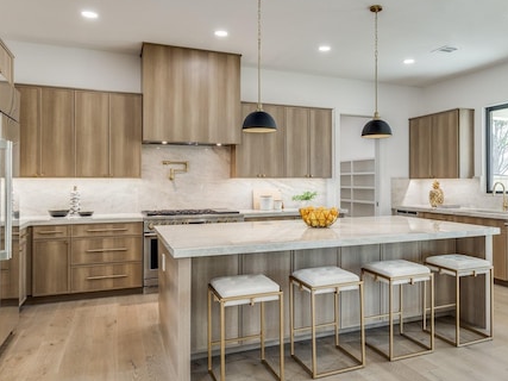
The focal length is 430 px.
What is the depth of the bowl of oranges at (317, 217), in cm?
345.1
